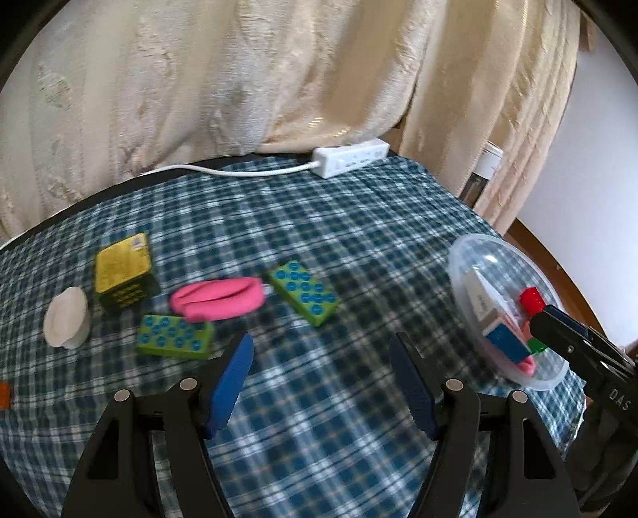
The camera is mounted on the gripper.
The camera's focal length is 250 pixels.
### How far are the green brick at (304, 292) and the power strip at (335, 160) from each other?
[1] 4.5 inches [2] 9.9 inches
2

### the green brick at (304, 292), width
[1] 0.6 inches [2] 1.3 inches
2

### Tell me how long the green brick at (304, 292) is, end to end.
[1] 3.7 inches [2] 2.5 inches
2

